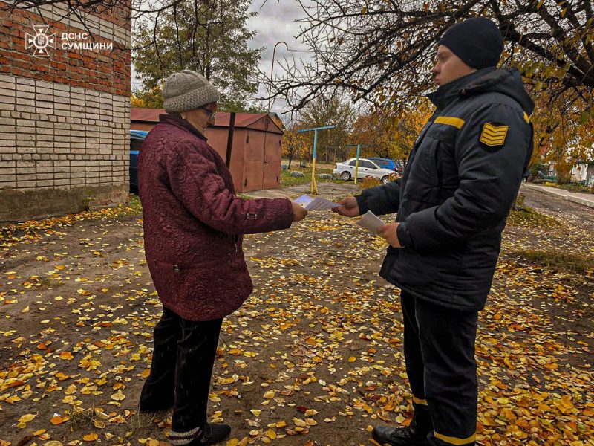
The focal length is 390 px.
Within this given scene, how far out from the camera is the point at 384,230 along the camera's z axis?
1.86 metres

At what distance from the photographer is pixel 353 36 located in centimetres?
461

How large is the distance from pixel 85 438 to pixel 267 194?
13.4 metres

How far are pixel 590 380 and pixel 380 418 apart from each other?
1.98 meters

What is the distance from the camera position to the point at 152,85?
86.0 feet

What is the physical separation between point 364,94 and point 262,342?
9.98 feet

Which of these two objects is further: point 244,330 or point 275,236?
point 275,236

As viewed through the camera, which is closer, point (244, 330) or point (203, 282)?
point (203, 282)

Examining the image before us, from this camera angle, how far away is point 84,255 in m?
6.02

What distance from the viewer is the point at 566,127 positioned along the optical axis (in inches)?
258

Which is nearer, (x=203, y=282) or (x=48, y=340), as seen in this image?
(x=203, y=282)

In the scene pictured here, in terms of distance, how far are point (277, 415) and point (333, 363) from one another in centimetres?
89

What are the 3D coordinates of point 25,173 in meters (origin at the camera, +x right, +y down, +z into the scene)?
(-4.95, -0.90, 7.09)

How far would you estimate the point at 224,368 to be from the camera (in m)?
3.21

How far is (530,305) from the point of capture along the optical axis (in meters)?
5.11

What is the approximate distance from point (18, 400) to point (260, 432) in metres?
1.68

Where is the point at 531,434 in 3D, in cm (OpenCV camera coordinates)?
(152, 137, 252)

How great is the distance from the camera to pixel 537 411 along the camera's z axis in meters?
2.76

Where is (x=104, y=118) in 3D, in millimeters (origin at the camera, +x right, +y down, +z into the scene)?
(-4263, -2308, 8594)

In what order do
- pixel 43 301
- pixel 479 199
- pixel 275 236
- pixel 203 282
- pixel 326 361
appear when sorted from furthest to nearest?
pixel 275 236 > pixel 43 301 > pixel 326 361 > pixel 203 282 > pixel 479 199

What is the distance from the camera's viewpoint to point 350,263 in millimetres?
6781

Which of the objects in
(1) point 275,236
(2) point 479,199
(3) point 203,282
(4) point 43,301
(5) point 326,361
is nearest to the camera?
(2) point 479,199

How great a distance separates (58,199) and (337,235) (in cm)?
593
